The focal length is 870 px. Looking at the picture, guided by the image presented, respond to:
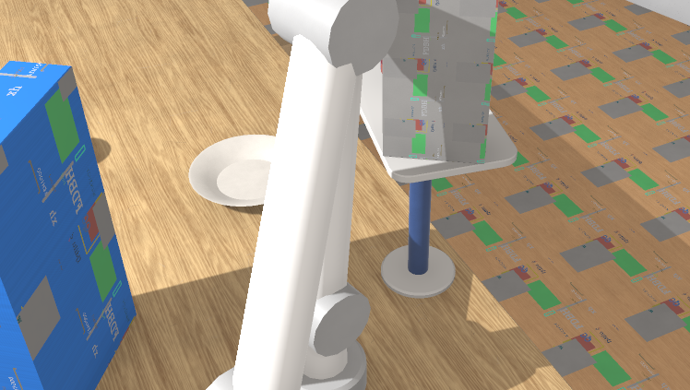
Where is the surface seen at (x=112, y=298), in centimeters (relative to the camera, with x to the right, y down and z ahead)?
(-23.3, 10.4, 86.5)

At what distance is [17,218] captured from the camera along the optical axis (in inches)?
26.86

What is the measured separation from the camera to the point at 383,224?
103.4cm

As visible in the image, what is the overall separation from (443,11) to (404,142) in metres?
0.129

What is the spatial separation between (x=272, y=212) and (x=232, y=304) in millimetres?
353

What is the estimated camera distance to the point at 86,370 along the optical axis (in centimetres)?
82.7

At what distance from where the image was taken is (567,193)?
235.3 centimetres

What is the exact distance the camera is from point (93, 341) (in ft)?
2.741

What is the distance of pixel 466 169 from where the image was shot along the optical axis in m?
0.751

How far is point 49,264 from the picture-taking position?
0.737 meters

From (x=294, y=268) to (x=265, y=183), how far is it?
0.505 meters

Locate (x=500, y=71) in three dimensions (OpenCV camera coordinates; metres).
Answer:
(0.512, -0.407, 2.863)

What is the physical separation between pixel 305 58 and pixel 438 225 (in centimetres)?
169.2

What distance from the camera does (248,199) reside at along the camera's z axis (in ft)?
3.518
